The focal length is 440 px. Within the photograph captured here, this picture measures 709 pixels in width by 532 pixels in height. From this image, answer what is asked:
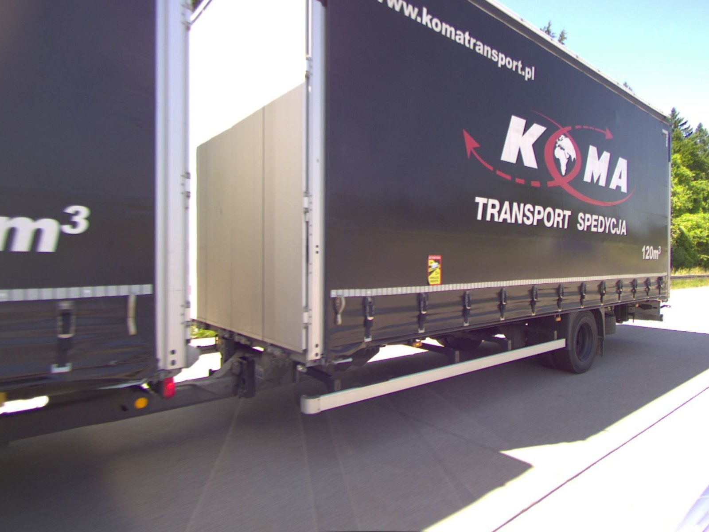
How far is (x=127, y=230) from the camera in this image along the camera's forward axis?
11809 millimetres

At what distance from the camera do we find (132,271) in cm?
1275

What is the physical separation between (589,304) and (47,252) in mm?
13376

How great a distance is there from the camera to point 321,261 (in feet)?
12.5

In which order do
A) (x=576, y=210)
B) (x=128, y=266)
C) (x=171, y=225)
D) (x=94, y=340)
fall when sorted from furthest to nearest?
(x=128, y=266), (x=94, y=340), (x=576, y=210), (x=171, y=225)

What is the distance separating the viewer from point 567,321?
5607 millimetres

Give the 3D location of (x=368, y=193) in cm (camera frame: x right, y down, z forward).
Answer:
(11, -53, 336)

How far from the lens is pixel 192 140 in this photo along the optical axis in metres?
4.33

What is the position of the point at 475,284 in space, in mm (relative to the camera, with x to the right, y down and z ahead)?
(1156, 172, 4139)

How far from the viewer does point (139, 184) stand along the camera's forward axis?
11.3 meters

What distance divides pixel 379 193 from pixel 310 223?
2.61 ft

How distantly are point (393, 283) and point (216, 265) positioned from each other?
5.23ft

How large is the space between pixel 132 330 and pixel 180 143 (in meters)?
4.83

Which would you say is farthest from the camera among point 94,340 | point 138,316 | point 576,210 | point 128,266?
point 128,266

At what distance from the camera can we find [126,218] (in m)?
10.9

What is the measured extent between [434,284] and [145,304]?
653cm

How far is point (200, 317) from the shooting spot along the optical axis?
4232 mm

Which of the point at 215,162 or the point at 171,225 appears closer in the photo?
the point at 215,162

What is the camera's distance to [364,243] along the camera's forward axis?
3326 millimetres

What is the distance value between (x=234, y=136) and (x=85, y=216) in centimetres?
897

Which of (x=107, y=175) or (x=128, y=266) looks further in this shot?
(x=107, y=175)

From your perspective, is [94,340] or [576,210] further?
[94,340]

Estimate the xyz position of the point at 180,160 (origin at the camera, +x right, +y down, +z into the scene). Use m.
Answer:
(-1.80, -1.05, 4.62)
